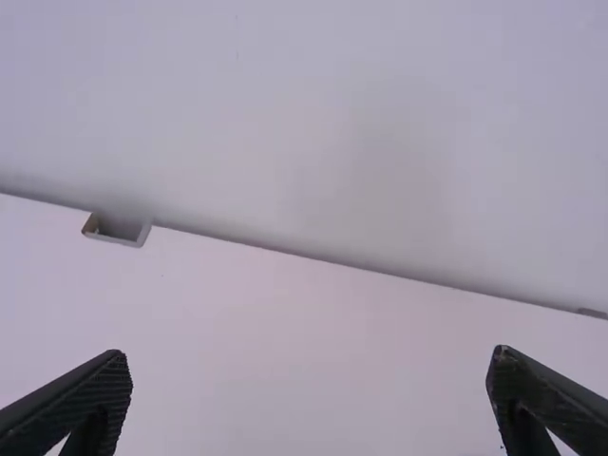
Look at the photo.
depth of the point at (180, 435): 30 cm.
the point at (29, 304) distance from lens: 33 cm.
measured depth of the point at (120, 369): 9 cm.
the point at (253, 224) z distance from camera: 42 cm.
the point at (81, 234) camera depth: 39 cm.
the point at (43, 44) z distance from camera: 28 cm.
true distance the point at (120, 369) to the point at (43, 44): 30 cm.
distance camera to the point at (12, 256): 36 cm.
